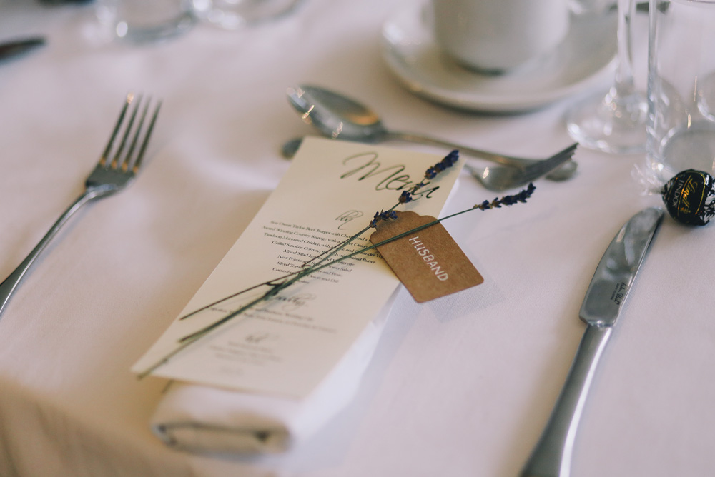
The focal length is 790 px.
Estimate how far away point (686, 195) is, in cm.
44.8
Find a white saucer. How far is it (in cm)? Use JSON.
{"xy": [508, 87], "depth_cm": 59.1}
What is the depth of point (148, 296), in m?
0.46
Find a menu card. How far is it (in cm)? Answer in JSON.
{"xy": [278, 252], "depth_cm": 45.1}
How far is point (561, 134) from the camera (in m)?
0.56
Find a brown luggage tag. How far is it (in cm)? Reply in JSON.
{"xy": [424, 257], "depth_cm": 43.6}
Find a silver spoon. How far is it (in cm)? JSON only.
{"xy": [372, 128], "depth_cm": 57.4}
